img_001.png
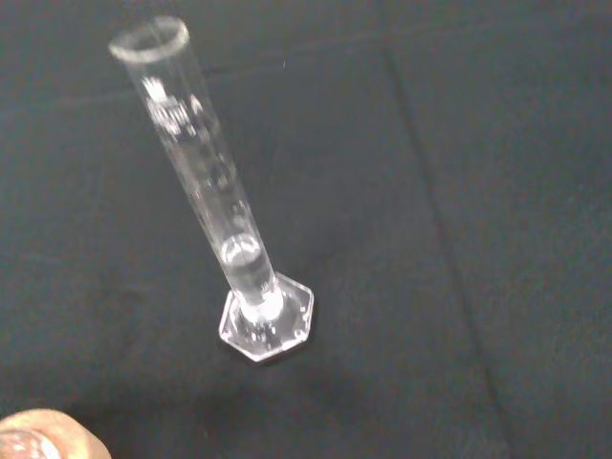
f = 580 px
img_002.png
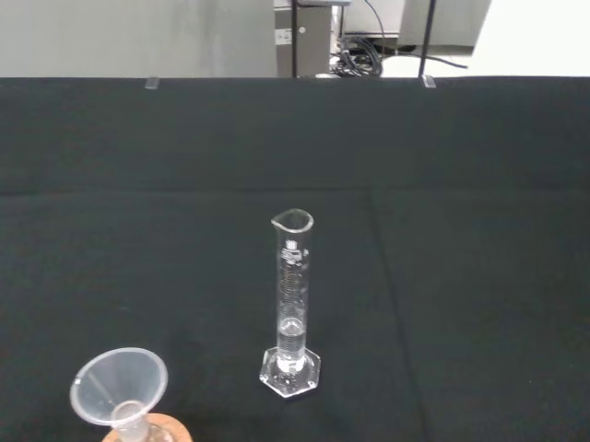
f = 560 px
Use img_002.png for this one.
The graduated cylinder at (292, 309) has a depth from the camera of 49 cm.
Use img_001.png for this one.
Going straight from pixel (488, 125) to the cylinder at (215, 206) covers 26 cm.
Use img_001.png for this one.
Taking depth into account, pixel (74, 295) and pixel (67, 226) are 7 cm apart.
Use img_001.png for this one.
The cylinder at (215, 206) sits 28 cm from the camera.
